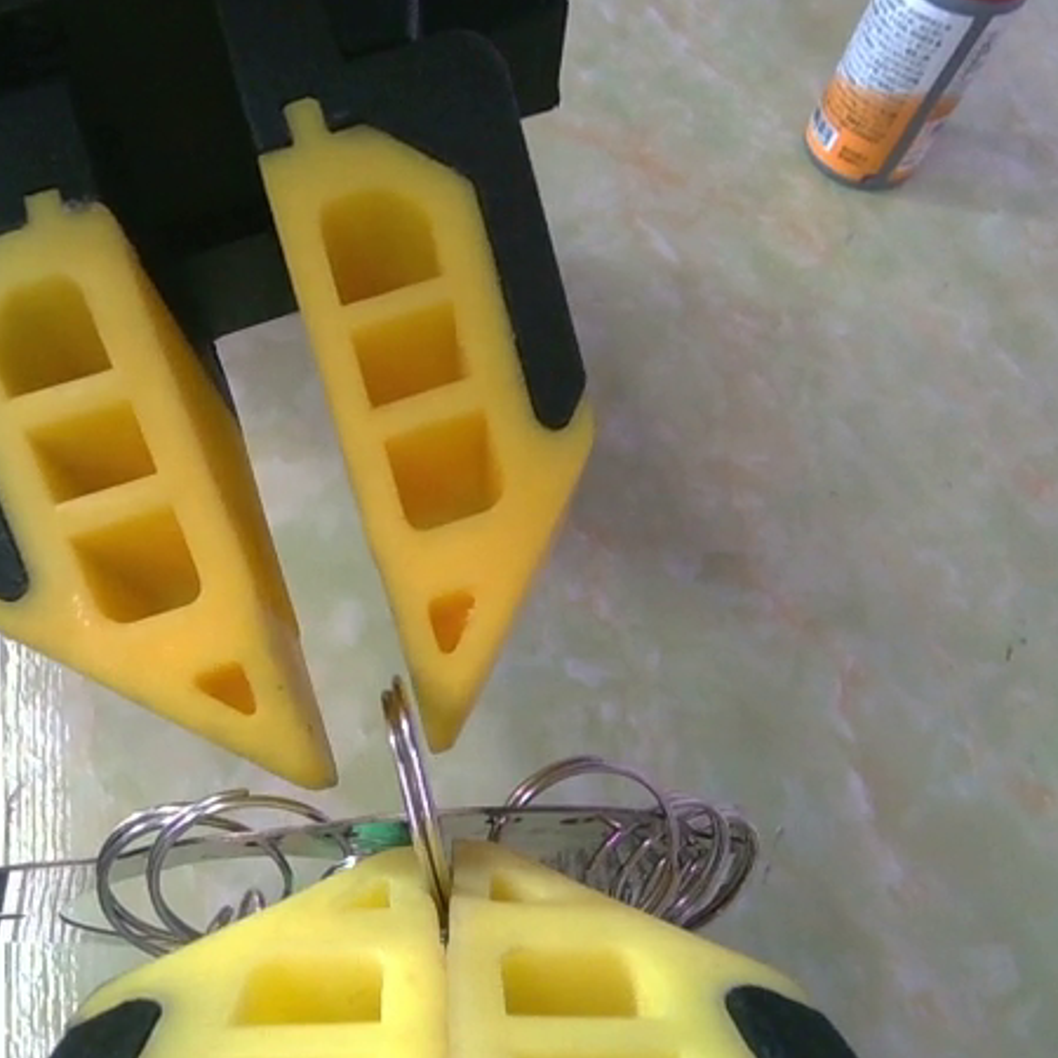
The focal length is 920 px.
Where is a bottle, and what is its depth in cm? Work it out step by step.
Location: (927, 31)
Opposite edges: (861, 21), (963, 88)
Size in pixels = √((963 - 861)² + (88 - 21)²) = 122 px
Physical size ≈ 5.0 cm
Depth = focal length · physical size / size in pixels = 920 · 5.0 / 122 = 37.7 cm
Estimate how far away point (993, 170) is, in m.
0.427
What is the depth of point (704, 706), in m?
0.295
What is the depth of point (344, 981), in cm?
7.2
